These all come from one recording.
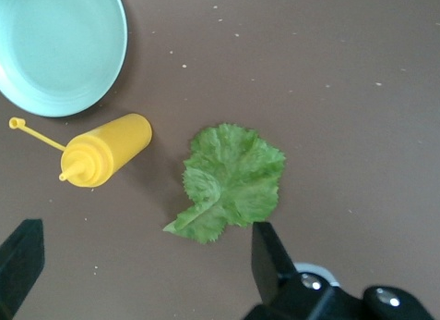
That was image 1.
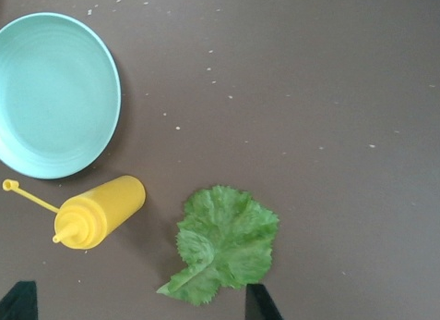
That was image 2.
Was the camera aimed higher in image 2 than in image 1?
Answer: Yes
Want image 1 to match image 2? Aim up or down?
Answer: Up
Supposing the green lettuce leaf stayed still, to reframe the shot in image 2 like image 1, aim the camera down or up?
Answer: Down
